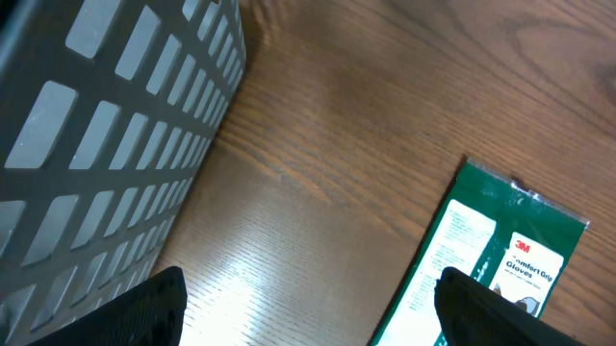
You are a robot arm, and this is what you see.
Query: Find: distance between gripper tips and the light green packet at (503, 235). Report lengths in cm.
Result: 29.5
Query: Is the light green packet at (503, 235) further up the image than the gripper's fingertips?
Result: yes
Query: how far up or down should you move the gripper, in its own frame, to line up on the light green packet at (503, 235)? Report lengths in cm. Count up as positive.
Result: -12.3
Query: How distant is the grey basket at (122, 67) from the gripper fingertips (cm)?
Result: 9.7
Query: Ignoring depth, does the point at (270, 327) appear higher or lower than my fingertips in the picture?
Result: lower
